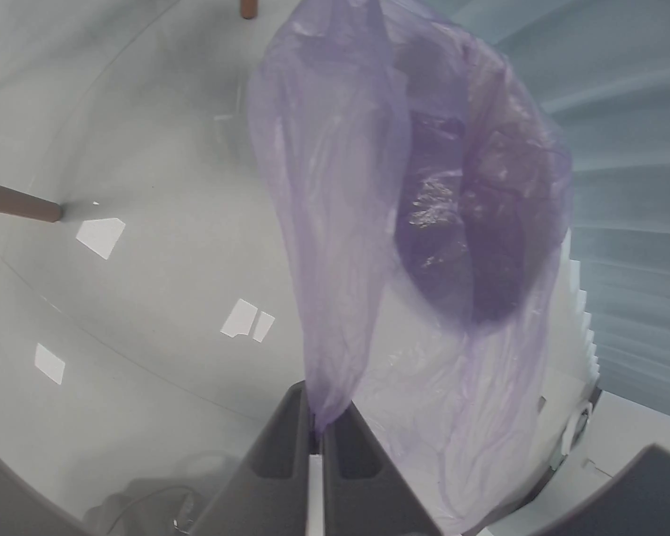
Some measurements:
Looking through the camera, pixel [260, 392] is about 34.5 centimeters away.
Looking through the camera, pixel [237, 210] is about 29.7 centimeters away.
Pixel [196, 54] sits 23.3 centimeters from the camera.
